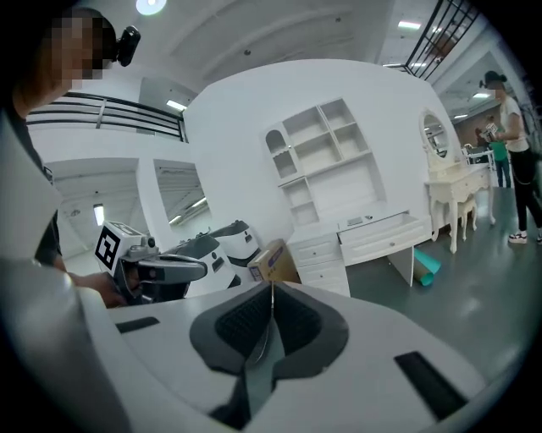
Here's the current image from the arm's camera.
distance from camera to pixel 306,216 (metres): 1.53
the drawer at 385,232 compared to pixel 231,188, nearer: drawer at 385,232
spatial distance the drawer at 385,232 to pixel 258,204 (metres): 1.44
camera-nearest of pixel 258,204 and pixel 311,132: pixel 311,132
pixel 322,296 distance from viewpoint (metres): 0.07
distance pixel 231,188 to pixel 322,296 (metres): 1.95
